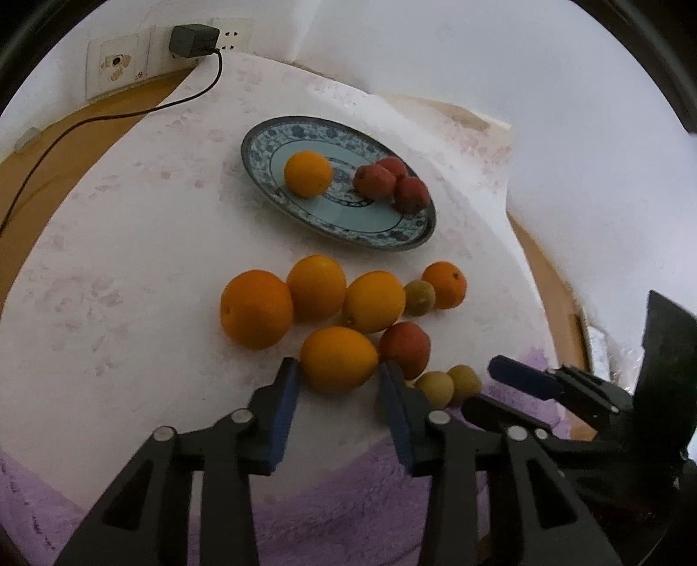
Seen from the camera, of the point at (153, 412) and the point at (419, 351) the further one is the point at (419, 351).
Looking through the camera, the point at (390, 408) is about 3.9 inches away.
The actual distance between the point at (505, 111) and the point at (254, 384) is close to 19.5 inches.
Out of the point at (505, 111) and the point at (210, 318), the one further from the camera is the point at (505, 111).
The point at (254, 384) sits 4.6 inches from the camera.
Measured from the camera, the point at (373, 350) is 4.9 inches away.
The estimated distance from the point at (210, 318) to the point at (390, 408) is 3.7 inches.
